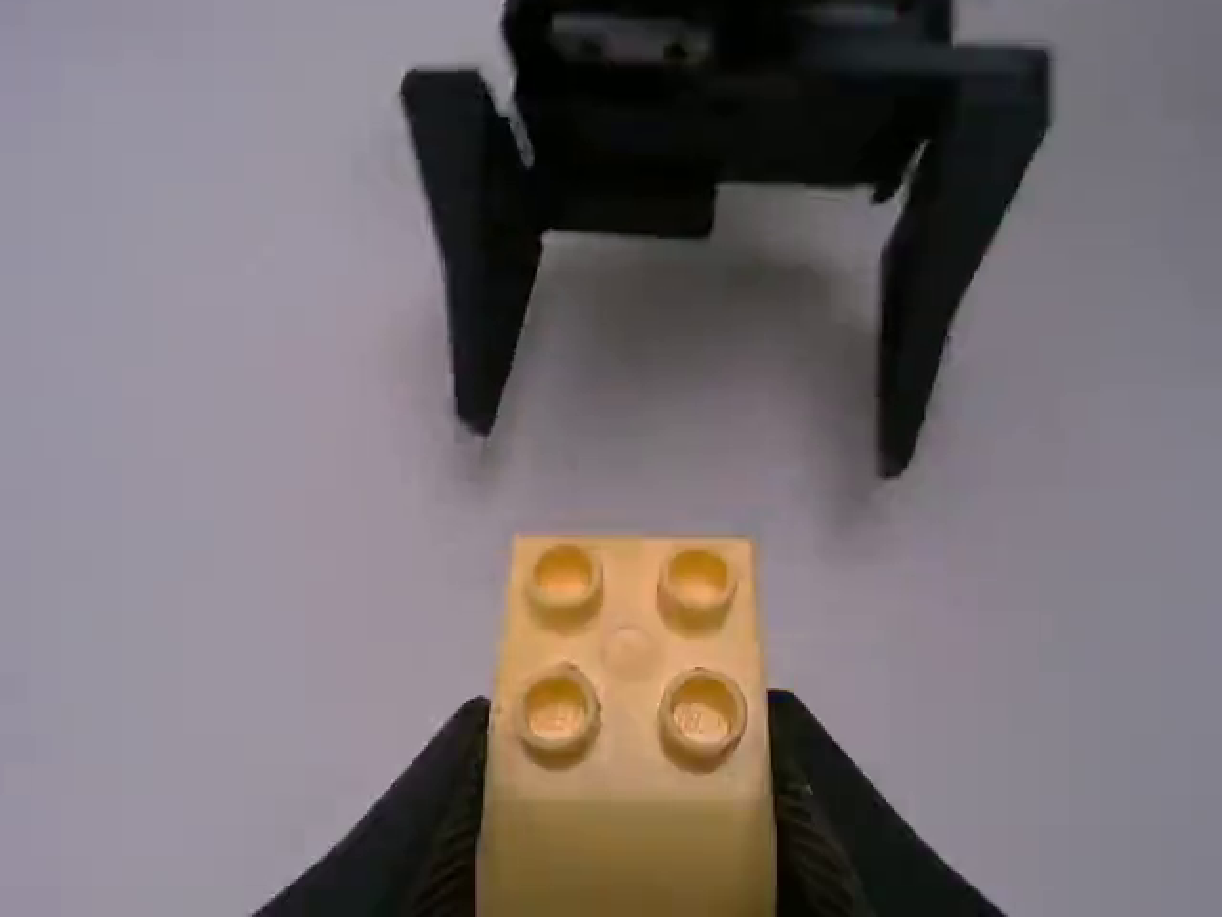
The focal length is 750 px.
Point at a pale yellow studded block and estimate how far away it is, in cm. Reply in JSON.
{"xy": [631, 772], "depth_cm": 8.2}
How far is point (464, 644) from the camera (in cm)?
17.3
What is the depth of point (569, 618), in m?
0.092
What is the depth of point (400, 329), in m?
0.234
